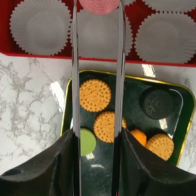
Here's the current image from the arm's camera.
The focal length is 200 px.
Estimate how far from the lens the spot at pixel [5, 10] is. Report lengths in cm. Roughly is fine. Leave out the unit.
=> 24
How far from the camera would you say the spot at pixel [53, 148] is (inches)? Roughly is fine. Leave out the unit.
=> 4
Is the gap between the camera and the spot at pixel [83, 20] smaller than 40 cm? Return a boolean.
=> true
